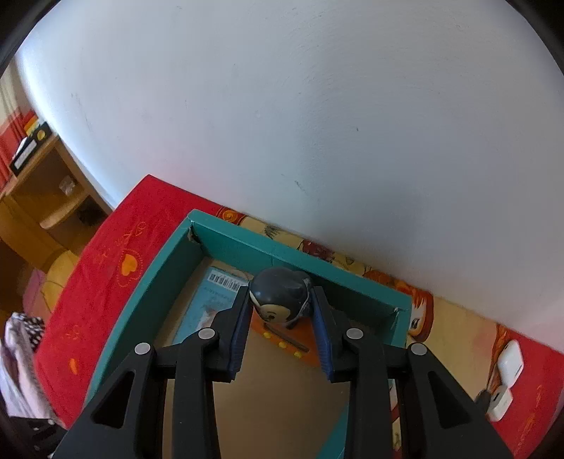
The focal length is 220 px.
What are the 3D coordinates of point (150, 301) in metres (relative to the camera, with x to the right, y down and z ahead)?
(-0.103, 0.050, 0.142)

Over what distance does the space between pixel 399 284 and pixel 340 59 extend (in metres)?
0.188

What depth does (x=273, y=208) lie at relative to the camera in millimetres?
198

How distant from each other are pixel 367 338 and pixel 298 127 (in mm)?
116

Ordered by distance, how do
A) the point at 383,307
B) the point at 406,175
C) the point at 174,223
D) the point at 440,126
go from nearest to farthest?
the point at 440,126 < the point at 406,175 < the point at 383,307 < the point at 174,223

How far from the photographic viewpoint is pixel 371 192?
0.428 feet

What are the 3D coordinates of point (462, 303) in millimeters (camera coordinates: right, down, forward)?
(188, 68, 159)

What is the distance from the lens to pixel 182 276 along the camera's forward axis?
0.574 feet

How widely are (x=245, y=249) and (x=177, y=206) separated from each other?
0.140 metres

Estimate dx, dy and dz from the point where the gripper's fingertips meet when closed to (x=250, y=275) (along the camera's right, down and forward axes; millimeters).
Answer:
(-29, -3, 59)

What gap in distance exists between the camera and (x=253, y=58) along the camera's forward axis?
0.088m

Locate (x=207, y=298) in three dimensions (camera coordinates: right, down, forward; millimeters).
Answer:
(-66, 54, 178)

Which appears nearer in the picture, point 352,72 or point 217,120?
point 352,72

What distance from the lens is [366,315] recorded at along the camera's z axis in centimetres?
14.7

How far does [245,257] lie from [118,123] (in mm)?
259

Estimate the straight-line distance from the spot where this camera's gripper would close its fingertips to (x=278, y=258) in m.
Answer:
0.028

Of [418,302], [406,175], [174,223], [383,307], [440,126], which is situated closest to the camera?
[440,126]

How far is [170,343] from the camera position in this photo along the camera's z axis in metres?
0.158

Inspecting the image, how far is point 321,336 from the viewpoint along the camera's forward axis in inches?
3.35

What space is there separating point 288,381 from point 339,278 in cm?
9.3

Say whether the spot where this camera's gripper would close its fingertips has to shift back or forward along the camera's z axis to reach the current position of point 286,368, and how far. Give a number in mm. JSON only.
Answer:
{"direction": "forward", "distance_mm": 21}

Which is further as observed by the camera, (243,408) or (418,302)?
(418,302)

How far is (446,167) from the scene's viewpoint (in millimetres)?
87

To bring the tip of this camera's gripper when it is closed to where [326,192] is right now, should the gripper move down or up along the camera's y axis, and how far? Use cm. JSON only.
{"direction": "up", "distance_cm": 6.9}

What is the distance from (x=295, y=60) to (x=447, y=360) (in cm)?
26.3

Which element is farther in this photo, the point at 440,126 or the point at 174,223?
the point at 174,223

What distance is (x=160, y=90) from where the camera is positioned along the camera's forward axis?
0.131 metres
